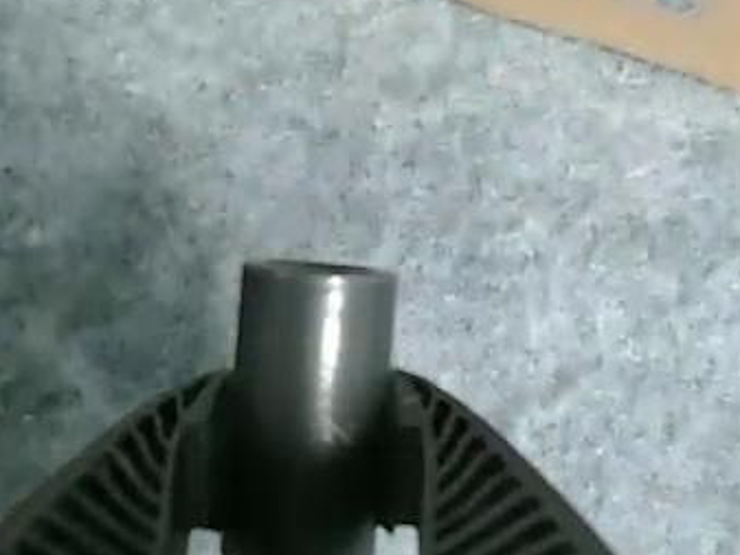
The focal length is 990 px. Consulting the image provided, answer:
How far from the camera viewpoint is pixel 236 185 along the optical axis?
201mm

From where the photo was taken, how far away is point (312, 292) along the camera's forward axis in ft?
0.38

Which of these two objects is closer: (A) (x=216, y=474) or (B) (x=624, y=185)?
(A) (x=216, y=474)

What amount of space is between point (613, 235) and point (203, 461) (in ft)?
0.39

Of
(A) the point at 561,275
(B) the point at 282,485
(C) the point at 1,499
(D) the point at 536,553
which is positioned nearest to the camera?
(D) the point at 536,553

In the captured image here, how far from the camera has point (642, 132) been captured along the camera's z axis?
0.21 m

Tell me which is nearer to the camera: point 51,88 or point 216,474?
point 216,474

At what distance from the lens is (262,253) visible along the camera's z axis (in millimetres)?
197

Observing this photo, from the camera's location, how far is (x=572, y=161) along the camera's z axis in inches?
8.20

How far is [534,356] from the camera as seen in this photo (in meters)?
0.20

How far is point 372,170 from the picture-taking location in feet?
0.67

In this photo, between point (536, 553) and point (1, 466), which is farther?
point (1, 466)

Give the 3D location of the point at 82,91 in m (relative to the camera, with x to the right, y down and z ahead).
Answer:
(-0.061, -0.039, 0.206)

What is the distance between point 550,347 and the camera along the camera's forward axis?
0.641ft

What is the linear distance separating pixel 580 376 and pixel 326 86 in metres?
0.08

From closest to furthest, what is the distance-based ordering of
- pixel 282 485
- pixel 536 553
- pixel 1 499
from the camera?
pixel 536 553 → pixel 282 485 → pixel 1 499

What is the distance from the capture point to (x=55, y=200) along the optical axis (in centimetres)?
19.8

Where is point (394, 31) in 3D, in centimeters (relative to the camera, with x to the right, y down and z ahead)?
(0.5, -5.4, 21.6)

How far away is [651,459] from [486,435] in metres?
0.09

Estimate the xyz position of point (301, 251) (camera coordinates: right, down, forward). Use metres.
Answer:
(-0.014, -0.005, 0.197)

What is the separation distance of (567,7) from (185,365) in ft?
0.36

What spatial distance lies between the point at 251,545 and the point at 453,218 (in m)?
0.10

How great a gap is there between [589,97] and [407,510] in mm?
126
